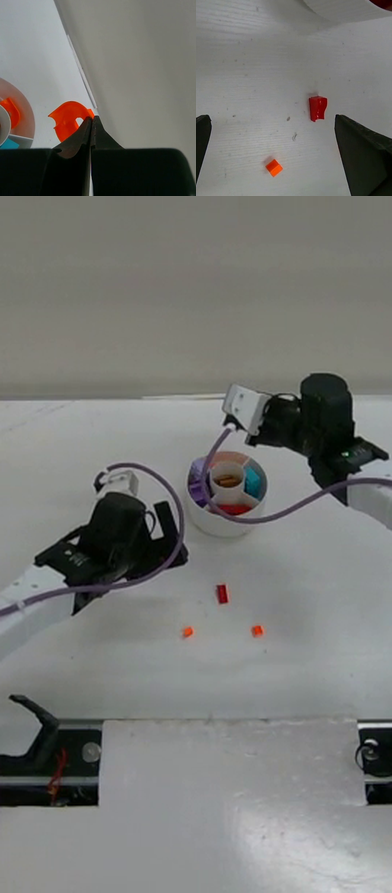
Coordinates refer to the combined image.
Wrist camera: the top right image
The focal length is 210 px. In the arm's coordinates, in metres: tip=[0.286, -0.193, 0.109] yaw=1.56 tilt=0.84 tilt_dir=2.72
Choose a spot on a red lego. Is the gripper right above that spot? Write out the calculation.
Red lego: pixel (317, 108)
Where the gripper would land: (239, 100)
Offset right in the picture ≈ 0.098 m
Offset up in the picture ≈ -0.015 m
Picture right, in the arm's axes = (cos(yaw), sin(yaw)) = (cos(1.56), sin(1.56)) = (0.011, 1.000)
Picture up, in the arm's axes = (-sin(yaw), cos(yaw)) = (-1.000, 0.011)
Move = offset right × picture right + offset up × picture up = 0.098 × (0.011, 1.000) + (-0.015) × (-1.000, 0.011) = (0.016, 0.098) m
New position = tip + move = (0.286, -0.193) + (0.016, 0.098) = (0.302, -0.095) m
Distance to move = √(0.016² + 0.098²) = 0.099 m
Lined up (within 0.02 m)? 0.099 ≥ 0.02, so no
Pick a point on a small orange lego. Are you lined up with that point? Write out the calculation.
Small orange lego: pixel (273, 167)
Where the gripper would land: (239, 100)
Offset right in the picture ≈ 0.039 m
Offset up in the picture ≈ -0.086 m
Picture right, in the arm's axes = (cos(yaw), sin(yaw)) = (cos(1.56), sin(1.56)) = (0.011, 1.000)
Picture up, in the arm's axes = (-sin(yaw), cos(yaw)) = (-1.000, 0.011)
Move = offset right × picture right + offset up × picture up = 0.039 × (0.011, 1.000) + (-0.086) × (-1.000, 0.011) = (0.086, 0.038) m
New position = tip + move = (0.286, -0.193) + (0.086, 0.038) = (0.372, -0.155) m
Distance to move = √(0.086² + 0.038²) = 0.094 m
Lined up (within 0.02 m)? 0.094 ≥ 0.02, so no
